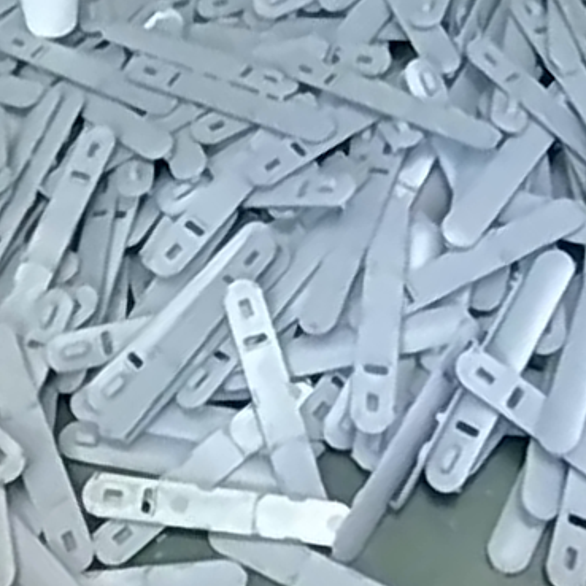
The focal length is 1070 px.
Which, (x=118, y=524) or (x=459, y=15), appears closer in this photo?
(x=118, y=524)

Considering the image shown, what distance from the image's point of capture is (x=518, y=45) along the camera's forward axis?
442mm

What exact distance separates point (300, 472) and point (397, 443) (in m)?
0.04

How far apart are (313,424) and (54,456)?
0.10 metres

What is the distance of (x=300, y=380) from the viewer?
39.6cm

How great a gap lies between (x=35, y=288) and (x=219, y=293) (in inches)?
2.84

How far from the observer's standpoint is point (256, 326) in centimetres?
39.7

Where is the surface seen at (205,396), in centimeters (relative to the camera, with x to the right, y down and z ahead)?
(-3.2, 3.7, 39.5)

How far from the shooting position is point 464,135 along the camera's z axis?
1.351 feet

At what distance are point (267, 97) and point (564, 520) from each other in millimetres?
197

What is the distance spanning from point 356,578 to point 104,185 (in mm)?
182

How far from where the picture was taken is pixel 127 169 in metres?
0.43

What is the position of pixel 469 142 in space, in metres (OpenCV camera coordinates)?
(0.068, -0.059, 0.411)

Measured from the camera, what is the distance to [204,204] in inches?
16.57

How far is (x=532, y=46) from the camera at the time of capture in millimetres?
440

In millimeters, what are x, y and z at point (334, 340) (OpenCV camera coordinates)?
(15, 17, 397)

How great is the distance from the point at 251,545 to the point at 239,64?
0.640ft

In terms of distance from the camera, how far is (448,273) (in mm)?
398

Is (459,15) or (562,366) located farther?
(459,15)

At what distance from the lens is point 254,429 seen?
1.301ft
